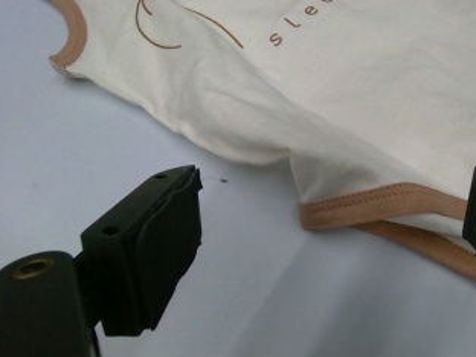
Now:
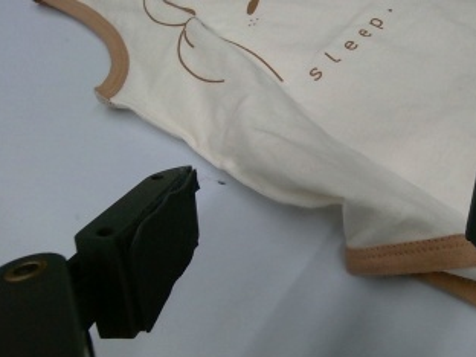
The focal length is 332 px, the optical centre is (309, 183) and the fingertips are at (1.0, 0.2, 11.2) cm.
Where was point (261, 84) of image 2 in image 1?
[218, 48]
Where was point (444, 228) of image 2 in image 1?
[390, 176]
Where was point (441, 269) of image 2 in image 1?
[387, 217]
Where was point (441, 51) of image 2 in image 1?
[401, 14]
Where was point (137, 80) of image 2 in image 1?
[95, 48]
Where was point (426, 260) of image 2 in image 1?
[373, 209]
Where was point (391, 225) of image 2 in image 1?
[338, 175]
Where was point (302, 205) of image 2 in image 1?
[255, 162]
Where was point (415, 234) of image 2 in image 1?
[362, 184]
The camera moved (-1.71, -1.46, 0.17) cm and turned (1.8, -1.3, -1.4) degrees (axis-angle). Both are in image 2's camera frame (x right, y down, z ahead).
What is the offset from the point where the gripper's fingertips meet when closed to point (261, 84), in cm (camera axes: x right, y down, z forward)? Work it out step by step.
In image 1: (218, 48)
Lens distortion: small
Corrected for the turn = (218, 48) rotated by (-1.8, 1.3, 1.4) degrees = (230, 59)
Disparity in x = 230 - 261 = -31 px
Pixels from centre = 230 - 309 = -79 px
Depth = (focal length · move right - pixels from centre · move ahead) / disparity = (332 · (-1.71) - (-79) · 0.17) / (-31) = (-567.72 - (-13.43)) / (-31) = -554.29 / (-31) = 17.9 cm
Right of the camera = (x - centre x) · depth / focal length = (261 - 309) · 17.9 / 332 = -2.6 cm
Down from the camera = (y - centre y) · depth / focal length = (84 - 183) · 17.9 / 332 = -5.3 cm
Offset = (right, down, depth) - fingertips = (-2.6, -5.3, 17.9) - (1.0, 0.2, 11.2) = (-3.6, -5.5, 6.7) cm
Is that point where the fingertips would close? no
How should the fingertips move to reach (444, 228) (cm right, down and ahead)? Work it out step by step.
In image 1: (390, 176)
Lens distortion: small
Corrected for the turn = (390, 176) rotated by (-1.8, 1.3, 1.4) degrees = (398, 189)
Disparity in x = 398 - 444 = -46 px
Pixels from centre = 398 - 309 = 89 px
Depth = (focal length · move right - pixels from centre · move ahead) / disparity = (332 · (-1.71) - 89 · 0.17) / (-46) = (-567.72 - 15.13) / (-46) = -582.85 / (-46) = 12.7 cm
Right of the camera = (x - centre x) · depth / focal length = (444 - 309) · 12.7 / 332 = 5.2 cm
Down from the camera = (y - centre y) · depth / focal length = (228 - 183) · 12.7 / 332 = 1.7 cm
Offset = (right, down, depth) - fingertips = (5.2, 1.7, 12.7) - (1.0, 0.2, 11.2) = (4.2, 1.5, 1.5) cm
Is that point where the fingertips would close? no
